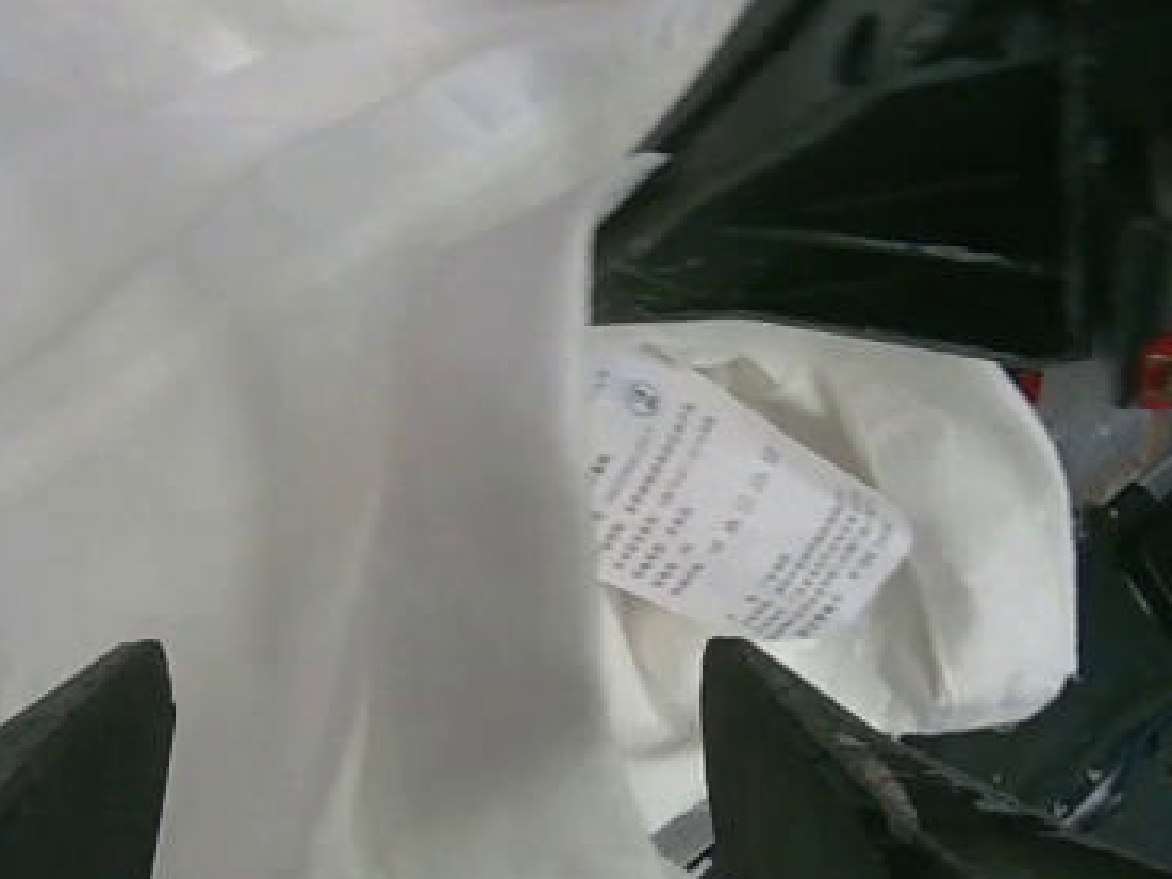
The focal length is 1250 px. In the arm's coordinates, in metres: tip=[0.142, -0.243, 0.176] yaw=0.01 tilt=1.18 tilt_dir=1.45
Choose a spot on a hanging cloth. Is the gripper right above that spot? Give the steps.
Hanging cloth: pixel (308, 321)
Where the gripper would land: (318, 726)
Offset right in the image ≈ -0.003 m
Offset up in the image ≈ 0.073 m
Image right, in the arm's axes = (cos(yaw), sin(yaw)) = (cos(0.01), sin(0.01)) = (1.000, 0.010)
Image up, in the arm's axes = (-sin(yaw), cos(yaw)) = (-0.010, 1.000)
Move = offset right × image right + offset up × image up = -0.003 × (1.000, 0.010) + 0.073 × (-0.010, 1.000) = (-0.004, 0.073) m
New position = tip + move = (0.142, -0.243) + (-0.004, 0.073) = (0.138, -0.170) m
Length of the move = √((-0.004)² + 0.073²) = 0.073 m
Lined up (within 0.02 m)? 0.073 ≥ 0.02, so no
